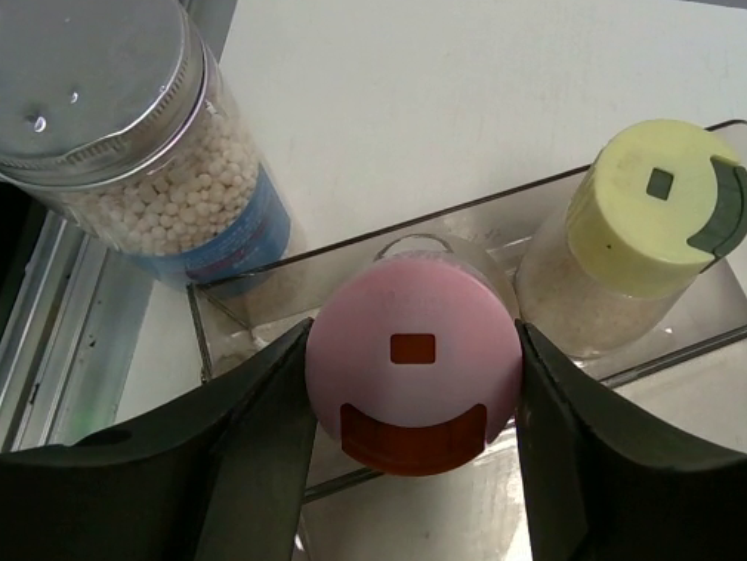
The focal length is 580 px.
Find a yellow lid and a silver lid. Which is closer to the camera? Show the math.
Yellow lid: at (664, 202), depth ≈ 16.3 cm
Silver lid: at (89, 58), depth ≈ 12.7 cm
Compare the depths: 12.7 < 16.3
Closer to the camera: silver lid
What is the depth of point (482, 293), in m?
0.12
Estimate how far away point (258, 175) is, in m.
0.19
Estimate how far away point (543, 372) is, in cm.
11.0
